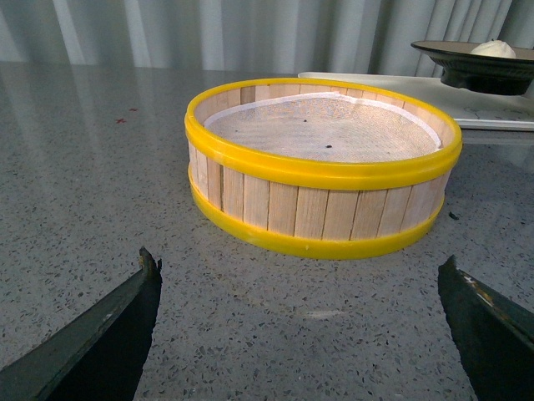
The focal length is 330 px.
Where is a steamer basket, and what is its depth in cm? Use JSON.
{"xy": [289, 205], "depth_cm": 20.0}
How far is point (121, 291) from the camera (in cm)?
8.2
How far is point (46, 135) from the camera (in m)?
0.368
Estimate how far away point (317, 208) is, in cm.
19.8
